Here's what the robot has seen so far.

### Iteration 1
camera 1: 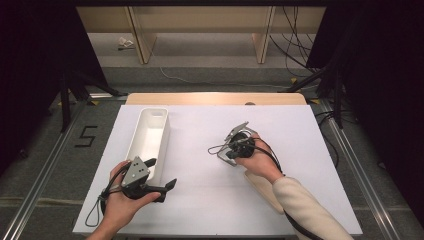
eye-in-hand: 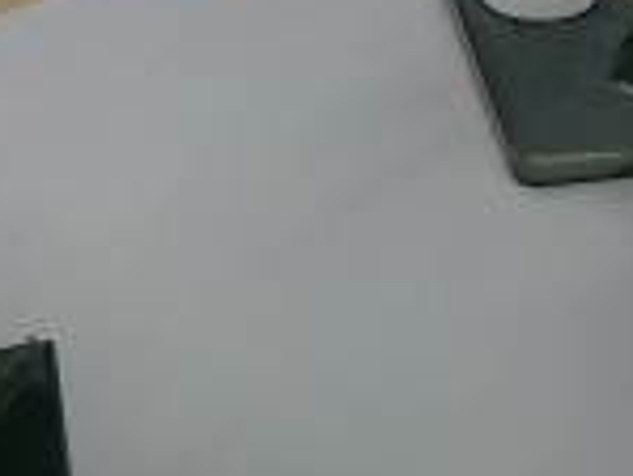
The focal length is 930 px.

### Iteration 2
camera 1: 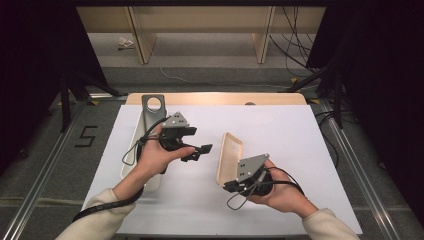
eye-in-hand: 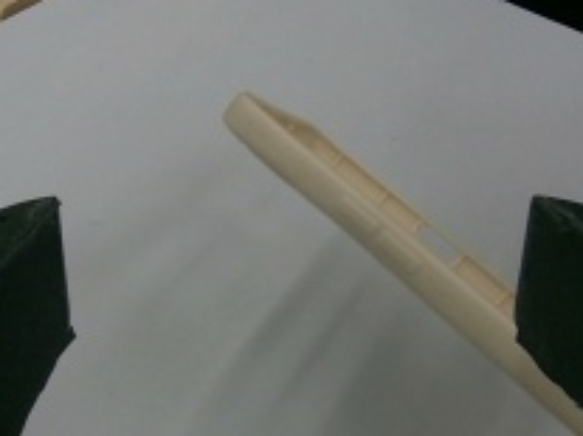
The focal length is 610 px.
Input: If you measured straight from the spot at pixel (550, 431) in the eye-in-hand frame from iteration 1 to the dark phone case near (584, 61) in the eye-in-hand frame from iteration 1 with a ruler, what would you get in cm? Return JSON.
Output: {"estimate_cm": 17.6}
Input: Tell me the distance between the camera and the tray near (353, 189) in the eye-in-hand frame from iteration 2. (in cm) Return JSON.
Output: {"estimate_cm": 16.9}
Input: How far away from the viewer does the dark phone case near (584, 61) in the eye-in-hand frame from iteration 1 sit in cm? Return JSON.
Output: {"estimate_cm": 34.8}
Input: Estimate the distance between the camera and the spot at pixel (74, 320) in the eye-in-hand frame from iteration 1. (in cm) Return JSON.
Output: {"estimate_cm": 26.8}
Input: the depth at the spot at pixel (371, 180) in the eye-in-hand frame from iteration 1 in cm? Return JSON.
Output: {"estimate_cm": 30.8}
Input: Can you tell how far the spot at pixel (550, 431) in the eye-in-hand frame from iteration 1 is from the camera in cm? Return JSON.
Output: {"estimate_cm": 22.2}
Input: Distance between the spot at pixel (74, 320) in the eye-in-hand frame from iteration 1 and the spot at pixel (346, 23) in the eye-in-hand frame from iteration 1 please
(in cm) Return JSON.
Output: {"estimate_cm": 18.8}
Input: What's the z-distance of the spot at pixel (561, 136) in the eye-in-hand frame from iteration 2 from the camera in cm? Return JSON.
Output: {"estimate_cm": 39.8}
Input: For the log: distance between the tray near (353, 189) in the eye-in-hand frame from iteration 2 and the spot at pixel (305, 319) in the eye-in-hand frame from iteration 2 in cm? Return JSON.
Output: {"estimate_cm": 13.3}
